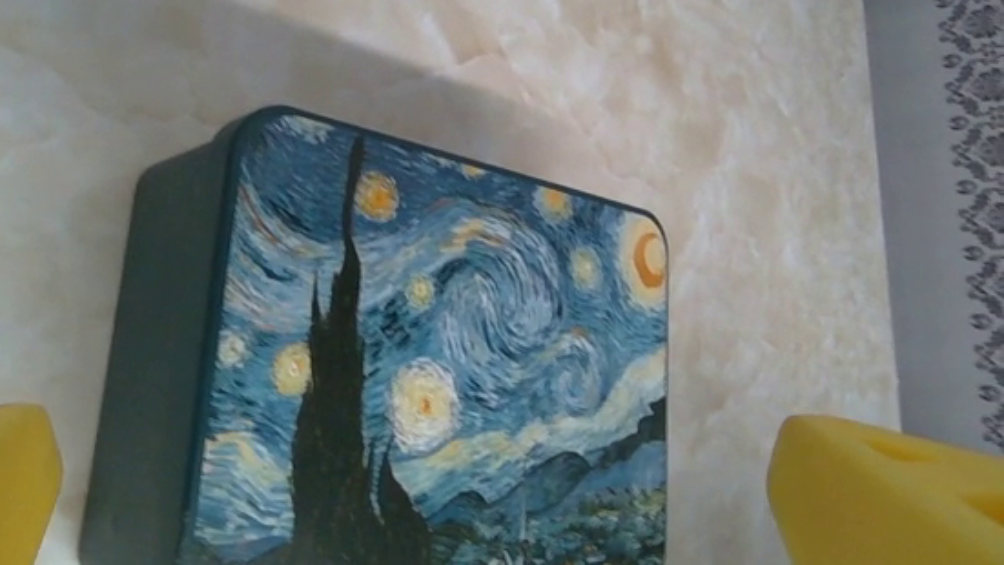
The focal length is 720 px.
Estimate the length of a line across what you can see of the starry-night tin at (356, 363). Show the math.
Physical span ≈ 18.1 cm
Edge pixels: (109, 359), (663, 368)
Span in the image = sqrt((663 - 109)^2 + (368 - 359)^2) = 554 px
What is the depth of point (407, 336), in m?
0.18
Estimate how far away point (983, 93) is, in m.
0.64
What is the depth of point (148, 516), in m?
0.16
